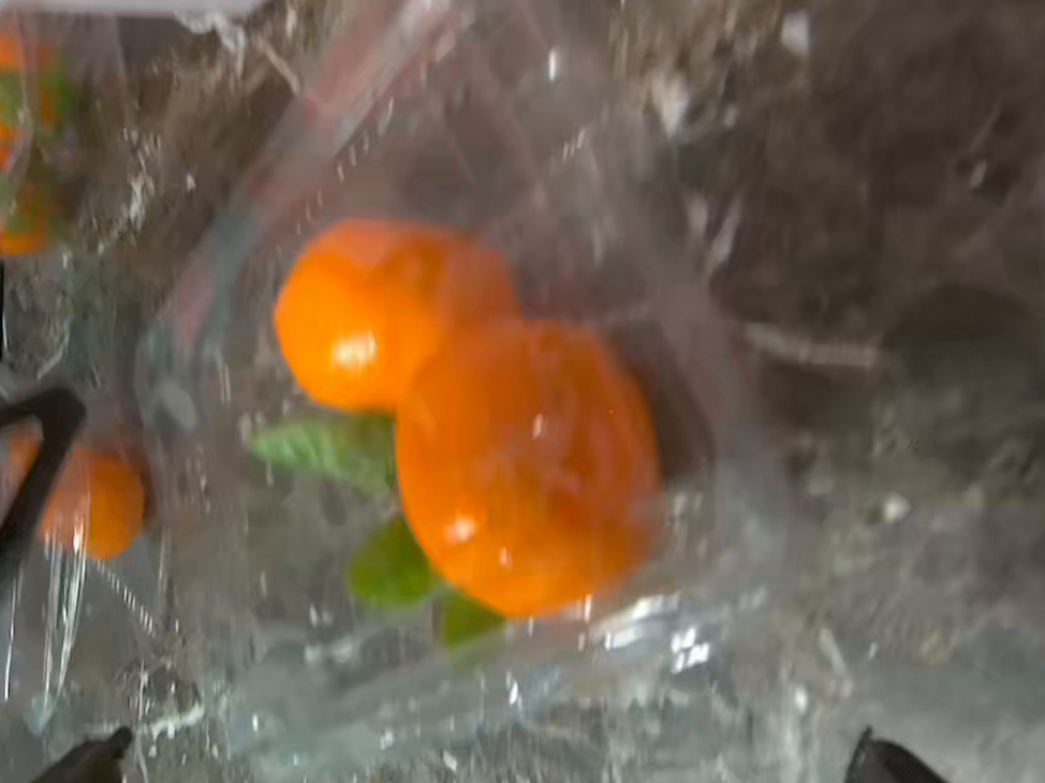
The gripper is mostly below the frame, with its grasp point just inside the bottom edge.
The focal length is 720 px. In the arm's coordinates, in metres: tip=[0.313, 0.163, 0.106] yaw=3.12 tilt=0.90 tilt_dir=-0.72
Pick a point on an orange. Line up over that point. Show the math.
Orange: pixel (384, 284)
Spot straight below the gripper: (773, 627)
Gap right in the picture ≈ -0.069 m
Gap up in the picture ≈ 0.073 m
Picture right, in the arm's axes = (cos(yaw), sin(yaw)) = (cos(3.12), sin(3.12)) = (-1.000, 0.022)
Picture up, in the arm's axes = (-sin(yaw), cos(yaw)) = (-0.022, -1.000)
Move = gap right * picture right + gap up * picture up = -0.069 * (-1.000, 0.022) + 0.073 * (-0.022, -1.000) = (0.067, -0.075) m
Target = tip + move = (0.313, 0.163) + (0.067, -0.075) = (0.380, 0.088) m
Distance to move = sqrt(0.067^2 + (-0.075)^2) = 0.101 m
Lined up already (within 0.02 m)? 0.101 >= 0.02, so no
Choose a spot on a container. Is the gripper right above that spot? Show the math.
Container: pixel (462, 123)
Spot straight below the gripper: (773, 627)
Gap right in the picture ≈ -0.095 m
Gap up in the picture ≈ 0.130 m
Picture right, in the arm's axes = (cos(yaw), sin(yaw)) = (cos(3.12), sin(3.12)) = (-1.000, 0.022)
Picture up, in the arm's axes = (-sin(yaw), cos(yaw)) = (-0.022, -1.000)
Move = gap right * picture right + gap up * picture up = -0.095 * (-1.000, 0.022) + 0.130 * (-0.022, -1.000) = (0.092, -0.132) m
Target = tip + move = (0.313, 0.163) + (0.092, -0.132) = (0.405, 0.031) m
Distance to move = sqrt(0.092^2 + (-0.132)^2) = 0.161 m
Lined up (within 0.02 m)? 0.161 >= 0.02, so no
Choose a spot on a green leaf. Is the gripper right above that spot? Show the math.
Green leaf: pixel (334, 445)
Spot straight below the gripper: (773, 627)
Gap right in the picture ≈ -0.165 m
Gap up in the picture ≈ 0.032 m
Picture right, in the arm's axes = (cos(yaw), sin(yaw)) = (cos(3.12), sin(3.12)) = (-1.000, 0.022)
Picture up, in the arm's axes = (-sin(yaw), cos(yaw)) = (-0.022, -1.000)
Move = gap right * picture right + gap up * picture up = -0.165 * (-1.000, 0.022) + 0.032 * (-0.022, -1.000) = (0.164, -0.036) m
Target = tip + move = (0.313, 0.163) + (0.164, -0.036) = (0.477, 0.127) m
Distance to move = sqrt(0.164^2 + (-0.036)^2) = 0.168 m
Lined up (within 0.02 m)? 0.168 >= 0.02, so no
